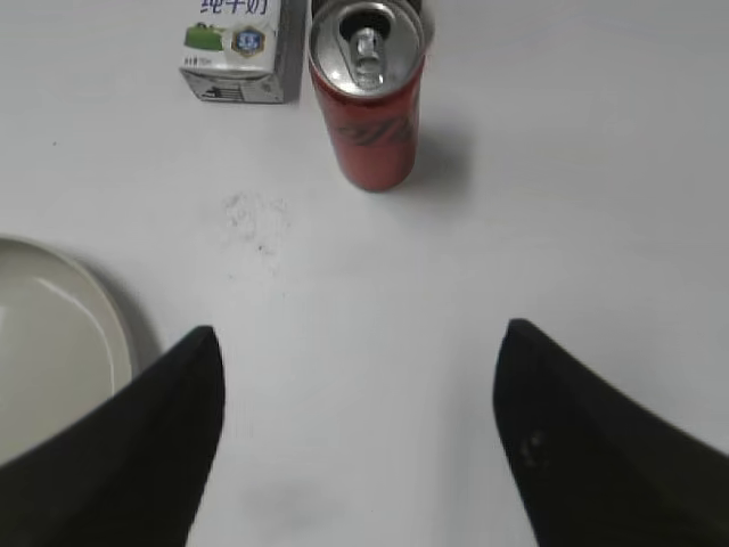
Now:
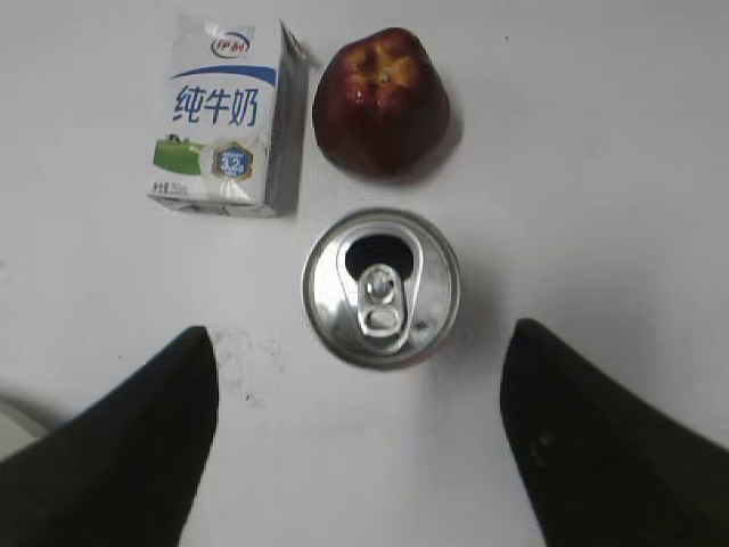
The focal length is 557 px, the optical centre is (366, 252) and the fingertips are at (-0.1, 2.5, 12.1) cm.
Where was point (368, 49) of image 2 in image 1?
out of view
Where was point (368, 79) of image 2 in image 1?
out of view
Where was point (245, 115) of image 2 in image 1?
[258, 7]
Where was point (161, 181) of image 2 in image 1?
[190, 57]
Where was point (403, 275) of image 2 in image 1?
[383, 35]
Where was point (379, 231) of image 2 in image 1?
[364, 10]
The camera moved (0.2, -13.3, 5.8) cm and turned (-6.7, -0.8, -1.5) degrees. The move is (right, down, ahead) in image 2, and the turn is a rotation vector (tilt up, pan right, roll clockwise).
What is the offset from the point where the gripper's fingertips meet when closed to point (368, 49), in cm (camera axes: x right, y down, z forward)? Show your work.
Match in image 1: out of view, so can't triangulate
Depth by eye ≈ 25.1 cm
Right of the camera = (x − centre x) × depth ÷ focal length = (368 − 366) × 25.1 ÷ 557 = 0.1 cm
Down from the camera = (y − centre y) × depth ÷ focal length = (49 − 252) × 25.1 ÷ 557 = -9.1 cm
From the fingertips = (right, down, depth) − fingertips = (0.1, -9.1, 25.1) − (-0.1, 2.5, 12.1) = (0.2, -11.6, 13.0) cm
Between the fingers? no
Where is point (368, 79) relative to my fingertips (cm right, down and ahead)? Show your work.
Match in image 1: out of view, so can't triangulate
Depth by eye ≈ 25.0 cm
Right of the camera = (x − centre x) × depth ÷ focal length = (368 − 366) × 25.0 ÷ 557 = 0.1 cm
Down from the camera = (y − centre y) × depth ÷ focal length = (79 − 252) × 25.0 ÷ 557 = -7.8 cm
From the fingertips = (right, down, depth) − fingertips = (0.1, -7.8, 25.0) − (-0.1, 2.5, 12.1) = (0.2, -10.3, 12.9) cm
Between the fingers? no
